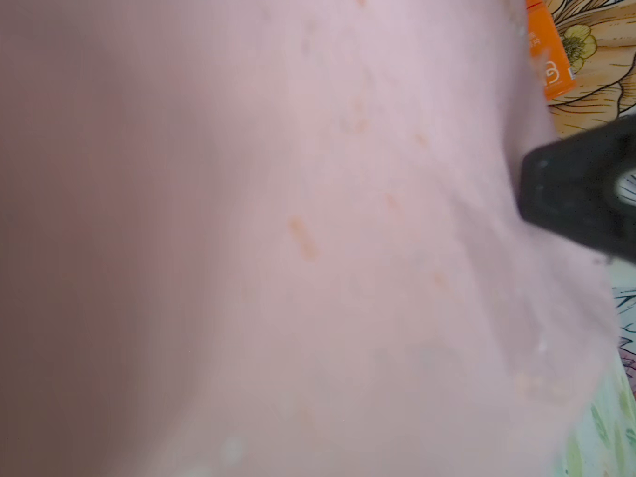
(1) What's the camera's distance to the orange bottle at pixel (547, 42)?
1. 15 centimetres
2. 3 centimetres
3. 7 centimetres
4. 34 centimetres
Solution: 4
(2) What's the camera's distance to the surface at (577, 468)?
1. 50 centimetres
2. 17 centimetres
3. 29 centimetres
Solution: 3
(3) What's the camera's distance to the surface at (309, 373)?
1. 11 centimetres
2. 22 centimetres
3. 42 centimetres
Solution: 1
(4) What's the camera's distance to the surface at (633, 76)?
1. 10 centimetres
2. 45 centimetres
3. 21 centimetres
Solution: 2
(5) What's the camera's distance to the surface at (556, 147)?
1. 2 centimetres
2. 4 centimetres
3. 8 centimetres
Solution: 3
